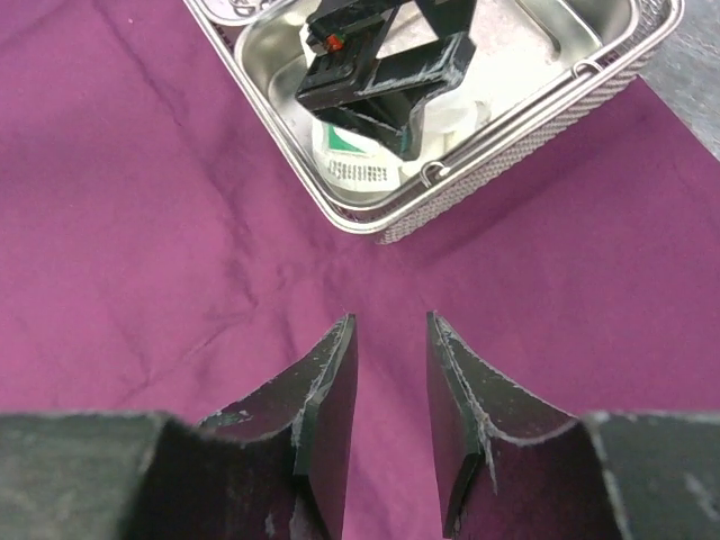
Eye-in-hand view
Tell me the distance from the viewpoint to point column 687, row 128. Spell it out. three hundred twenty-three millimetres
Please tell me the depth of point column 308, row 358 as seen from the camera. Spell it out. one hundred eight millimetres
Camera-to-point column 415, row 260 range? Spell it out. three hundred thirty millimetres
